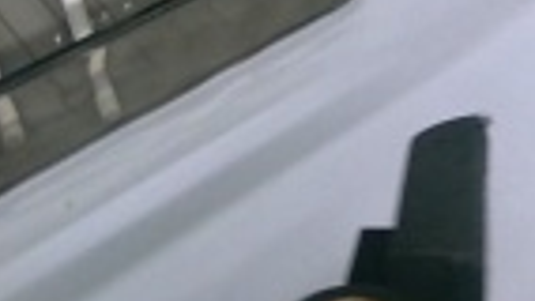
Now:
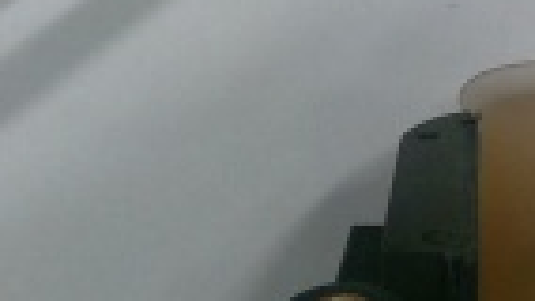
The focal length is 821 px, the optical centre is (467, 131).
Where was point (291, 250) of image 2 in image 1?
out of view
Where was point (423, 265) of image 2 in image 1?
on the gripper
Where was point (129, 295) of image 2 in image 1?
out of view
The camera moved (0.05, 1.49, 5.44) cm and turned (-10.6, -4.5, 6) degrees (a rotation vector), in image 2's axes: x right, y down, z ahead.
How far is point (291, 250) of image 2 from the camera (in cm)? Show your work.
Match in image 1: out of view, so can't triangulate
Depth ≈ 11.2 cm
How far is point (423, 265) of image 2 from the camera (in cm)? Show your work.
Match in image 1: it moves with the camera, so can't triangulate
Depth ≈ 7.3 cm
